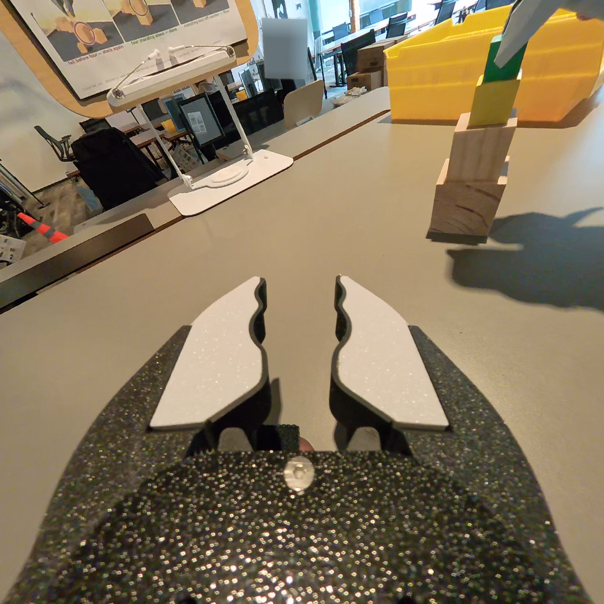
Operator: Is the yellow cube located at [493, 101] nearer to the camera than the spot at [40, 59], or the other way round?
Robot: the yellow cube located at [493, 101]
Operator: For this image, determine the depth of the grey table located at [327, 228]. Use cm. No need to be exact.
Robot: roughly 31 cm
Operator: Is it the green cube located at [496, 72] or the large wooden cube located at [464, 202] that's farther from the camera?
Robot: the large wooden cube
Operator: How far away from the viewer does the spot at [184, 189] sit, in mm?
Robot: roughly 501 mm
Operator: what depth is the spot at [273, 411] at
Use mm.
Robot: roughly 176 mm
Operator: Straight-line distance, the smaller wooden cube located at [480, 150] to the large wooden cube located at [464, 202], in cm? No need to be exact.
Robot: roughly 4 cm
